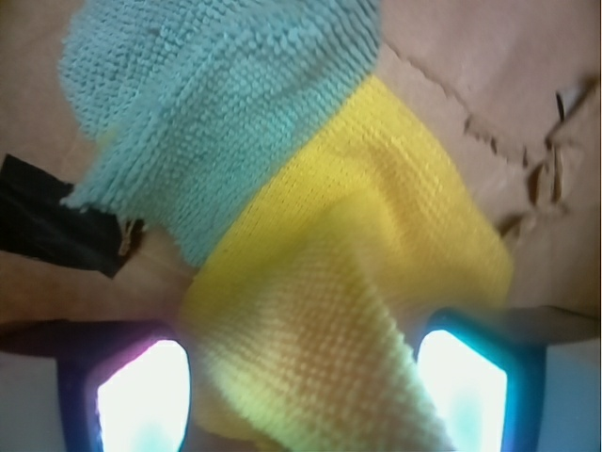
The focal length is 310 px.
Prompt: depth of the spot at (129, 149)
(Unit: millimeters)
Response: 79

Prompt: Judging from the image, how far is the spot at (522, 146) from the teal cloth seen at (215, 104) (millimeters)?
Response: 88

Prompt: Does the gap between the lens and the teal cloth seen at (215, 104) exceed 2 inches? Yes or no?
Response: yes

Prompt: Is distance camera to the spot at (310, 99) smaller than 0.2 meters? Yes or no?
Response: yes

